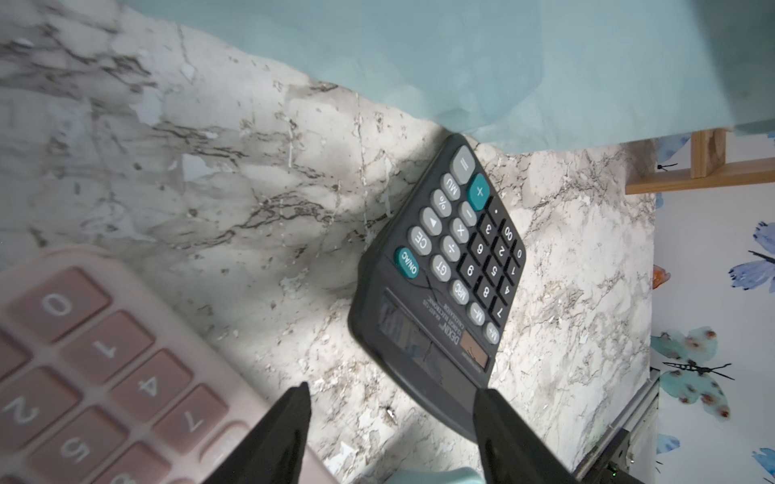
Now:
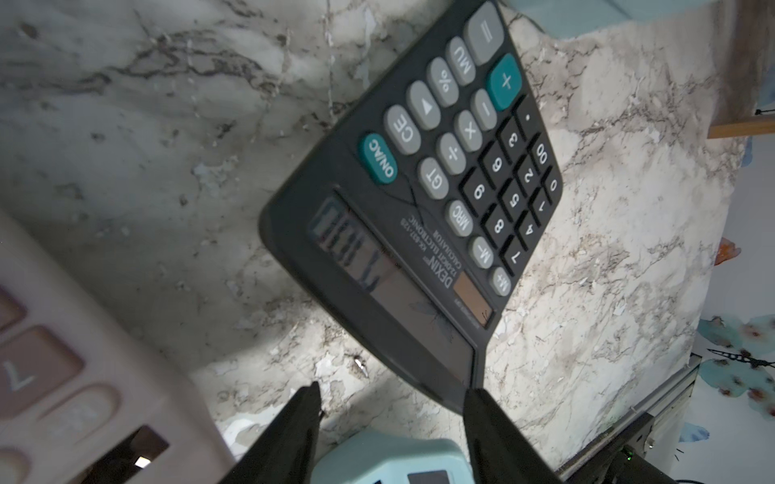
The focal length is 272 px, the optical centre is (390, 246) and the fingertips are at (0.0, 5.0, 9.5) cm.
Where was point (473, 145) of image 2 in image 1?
[463, 239]
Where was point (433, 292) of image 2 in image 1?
[447, 350]
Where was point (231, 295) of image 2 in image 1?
[301, 370]
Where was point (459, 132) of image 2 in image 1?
[453, 233]
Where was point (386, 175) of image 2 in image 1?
[412, 273]
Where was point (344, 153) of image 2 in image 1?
[387, 264]
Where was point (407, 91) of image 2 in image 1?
[420, 215]
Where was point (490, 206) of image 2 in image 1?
[478, 278]
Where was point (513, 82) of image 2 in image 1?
[484, 190]
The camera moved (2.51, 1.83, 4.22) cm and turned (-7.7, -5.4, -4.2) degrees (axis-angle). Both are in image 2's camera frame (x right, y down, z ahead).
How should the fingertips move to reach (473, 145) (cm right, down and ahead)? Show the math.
Same point in image 1: (463, 239)
Lens distortion: small, but non-square pixels can throw off triangulation
Estimated depth ≈ 10.8 cm
Right of the camera ≈ 3.3 cm
Down from the camera ≈ -3.8 cm
Offset = (right, down, depth) - fingertips = (3.3, -3.8, 10.8) - (0.0, 5.0, 9.5) = (3.3, -8.8, 1.3) cm
Between the fingers? no
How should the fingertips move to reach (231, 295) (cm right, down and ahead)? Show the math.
Same point in image 1: (301, 370)
Lens distortion: small
Corrected for the turn = (301, 370) rotated by (7.7, 5.4, 4.2) degrees = (325, 320)
Shift in x = 325 - 231 = 94 px
Pixels from centre = 325 - 390 = -65 px
Depth = (focal length × move right - pixels from centre × move ahead) / shift = (272 × 2.51 - (-65) × 4.22) / 94 = (682.72 - (-274.3)) / 94 = 957.02 / 94 = 10.2 cm
Right of the camera = (x - centre x) × depth / focal length = (231 - 390) × 10.2 / 272 = -6.0 cm
Down from the camera = (y - centre y) × depth / focal length = (295 - 246) × 10.2 / 272 = 1.8 cm
Offset = (right, down, depth) - fingertips = (-6.0, 1.8, 10.2) - (0.0, 5.0, 9.5) = (-6.0, -3.2, 0.7) cm
Between the fingers? no
